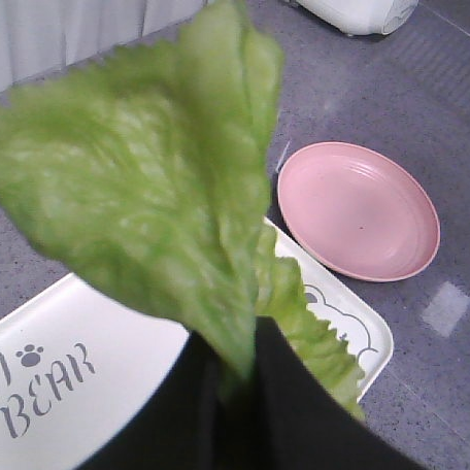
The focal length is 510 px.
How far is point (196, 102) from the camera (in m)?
0.098
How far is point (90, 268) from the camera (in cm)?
10.0
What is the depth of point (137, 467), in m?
0.064
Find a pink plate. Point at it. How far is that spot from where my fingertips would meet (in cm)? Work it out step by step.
Where the fingertips would meet: at (230, 352), depth ~ 12.0 cm
Pink plate: at (356, 210), depth ~ 61.2 cm
Ahead = object depth - fingertip depth = 61.2 - 12.0 = 49.2 cm
Right of the fingertips ~ 15.2 cm
Down from the fingertips ~ -4.8 cm
Straight-line distance = sqrt(ahead**2 + right**2 + down**2) = sqrt(49.2**2 + 15.2**2 + (-4.8)**2) = 51.7 cm
